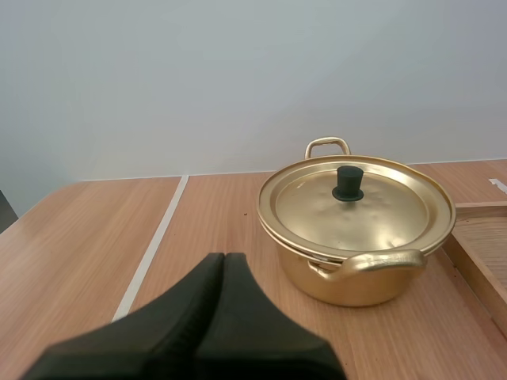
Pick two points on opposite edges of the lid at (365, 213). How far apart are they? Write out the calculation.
True span ~ 16.9 cm
Edges: (272, 175), (440, 244)
Apparent span = sqrt((440 - 272)**2 + (244 - 175)**2) = 182 px
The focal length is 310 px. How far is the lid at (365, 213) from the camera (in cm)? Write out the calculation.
Depth = focal length * true span / apparent span = 310 * 16.9 / 182 = 28.8 cm
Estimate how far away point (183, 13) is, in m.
0.386
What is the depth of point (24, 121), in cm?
46.9
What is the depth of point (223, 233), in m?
0.370
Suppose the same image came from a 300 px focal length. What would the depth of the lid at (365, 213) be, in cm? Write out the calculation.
Depth = focal length * true span / apparent span = 300 * 16.9 / 182 = 27.9 cm
